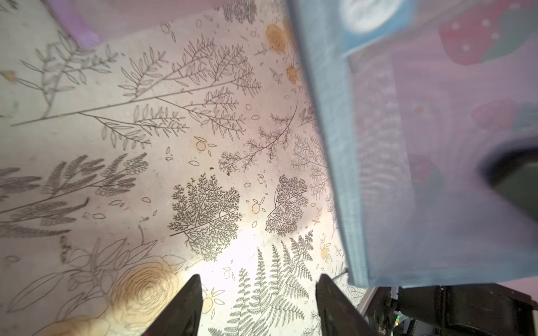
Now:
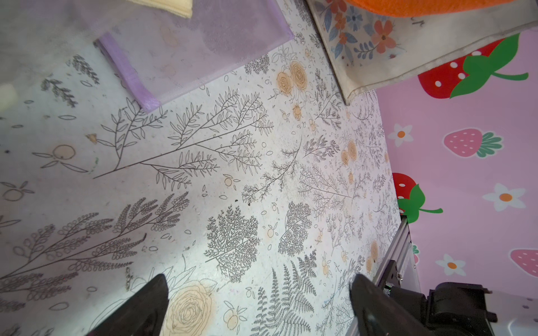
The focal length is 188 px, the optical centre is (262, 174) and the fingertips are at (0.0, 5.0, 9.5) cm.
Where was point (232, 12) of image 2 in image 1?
out of view
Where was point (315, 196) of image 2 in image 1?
[313, 172]
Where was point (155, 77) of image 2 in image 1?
[97, 9]
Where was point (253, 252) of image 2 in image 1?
[233, 228]
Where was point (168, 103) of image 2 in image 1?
[118, 44]
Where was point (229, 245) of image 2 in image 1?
[201, 218]
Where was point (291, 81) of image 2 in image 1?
[285, 37]
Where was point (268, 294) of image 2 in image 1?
[252, 276]
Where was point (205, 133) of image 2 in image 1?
[170, 85]
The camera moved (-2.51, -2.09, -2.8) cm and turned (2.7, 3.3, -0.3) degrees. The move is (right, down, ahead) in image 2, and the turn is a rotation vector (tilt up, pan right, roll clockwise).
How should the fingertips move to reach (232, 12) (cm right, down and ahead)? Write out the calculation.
Match in image 1: out of view, so can't triangulate
Depth ≈ 19.8 cm
Right of the camera ≈ -3.2 cm
Down from the camera ≈ -16.0 cm
Offset = (right, down, depth) - fingertips = (-3.2, -16.0, 19.8) - (0.0, 5.0, 9.5) = (-3.2, -21.0, 10.3) cm
Between the fingers? no
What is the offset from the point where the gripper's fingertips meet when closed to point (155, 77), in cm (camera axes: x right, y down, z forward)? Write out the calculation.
Match in image 1: (97, 9)
Lens distortion: small
Corrected for the turn = (97, 9) rotated by (-2.7, -3.3, 0.3) degrees = (85, 15)
Parallax in x = 85 - 155 = -70 px
Pixels from centre = 85 - 262 = -177 px
Depth = (focal length · move right - pixels from centre · move ahead) / parallax = (188 · (-2.51) - (-177) · (-2.8)) / (-70) = (-471.88 - 495.6) / (-70) = -967.48 / (-70) = 13.8 cm
Right of the camera ≈ -7.9 cm
Down from the camera ≈ -6.6 cm
Offset = (right, down, depth) - fingertips = (-7.9, -6.6, 13.8) - (0.0, 5.0, 9.5) = (-7.9, -11.6, 4.3) cm
Between the fingers? no
